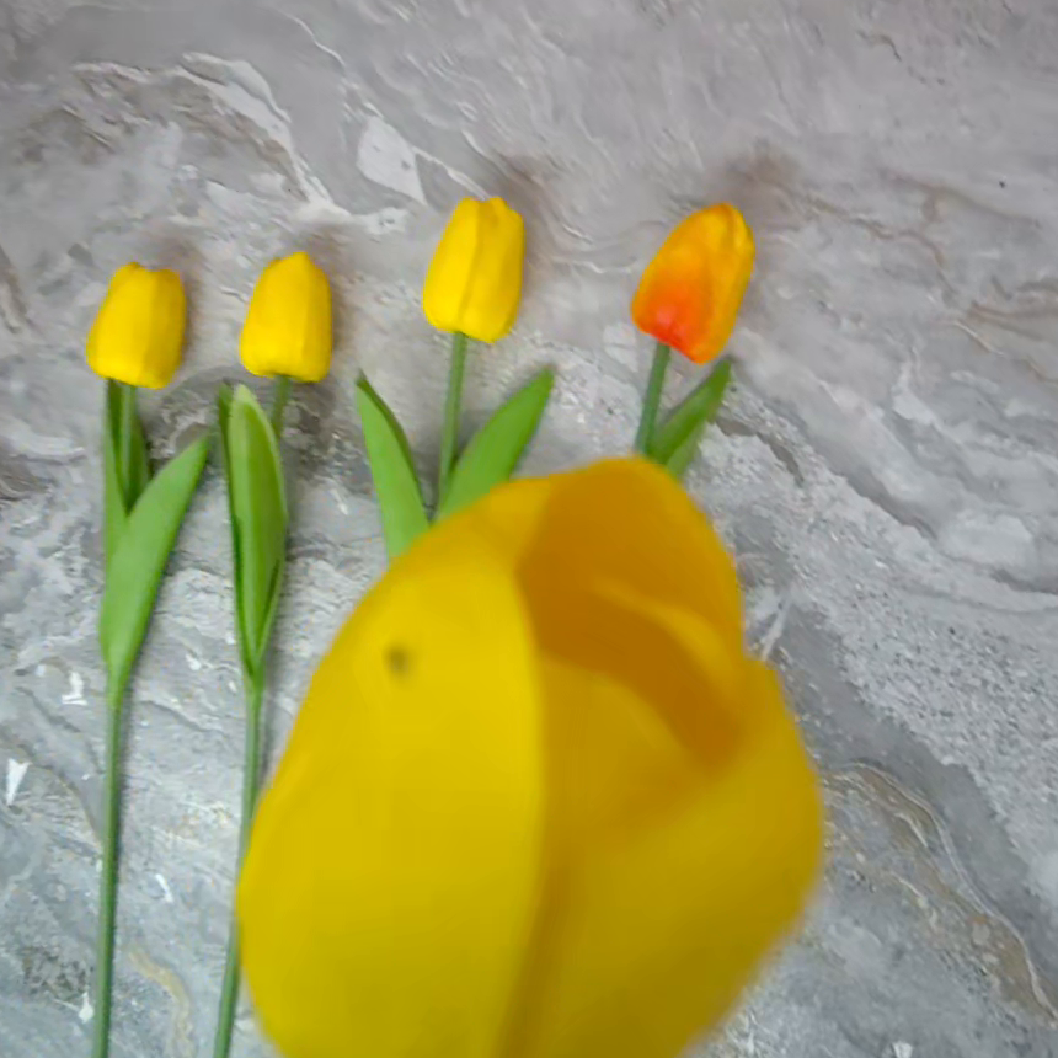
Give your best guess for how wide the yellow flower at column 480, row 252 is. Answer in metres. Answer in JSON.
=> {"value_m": 0.030}
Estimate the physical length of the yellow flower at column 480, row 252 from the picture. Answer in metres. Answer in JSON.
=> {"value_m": 0.044}
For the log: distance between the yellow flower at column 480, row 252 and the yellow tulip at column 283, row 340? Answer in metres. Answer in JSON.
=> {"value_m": 0.077}
